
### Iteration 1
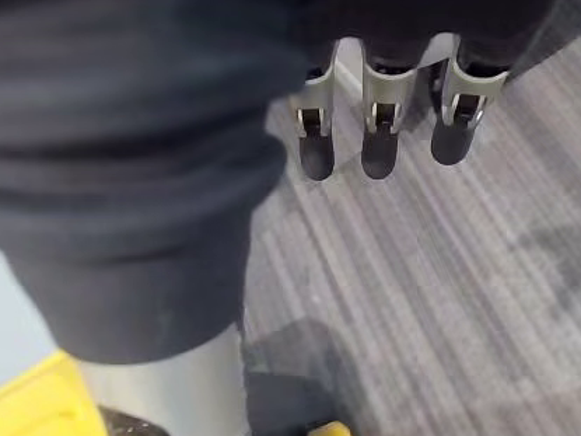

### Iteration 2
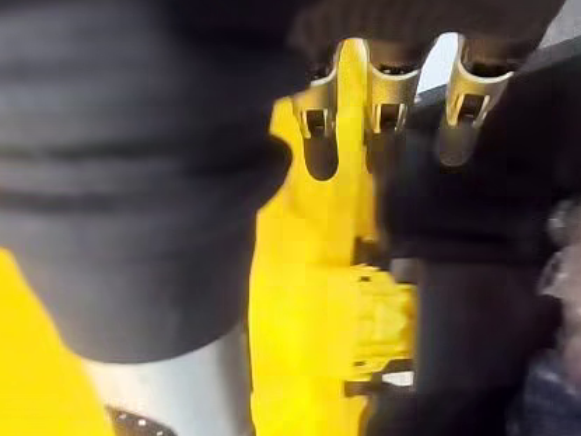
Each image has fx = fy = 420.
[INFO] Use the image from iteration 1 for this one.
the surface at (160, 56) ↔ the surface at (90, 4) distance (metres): 0.007
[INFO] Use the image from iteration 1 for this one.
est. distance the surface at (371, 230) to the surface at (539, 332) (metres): 0.291
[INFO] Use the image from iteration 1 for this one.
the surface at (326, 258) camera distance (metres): 0.728
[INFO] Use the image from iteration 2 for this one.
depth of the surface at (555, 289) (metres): 0.412
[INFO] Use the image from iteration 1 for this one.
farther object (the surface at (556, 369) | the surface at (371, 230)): surface at (371, 230)
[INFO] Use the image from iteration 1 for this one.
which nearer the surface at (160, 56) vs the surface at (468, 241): surface at (160, 56)
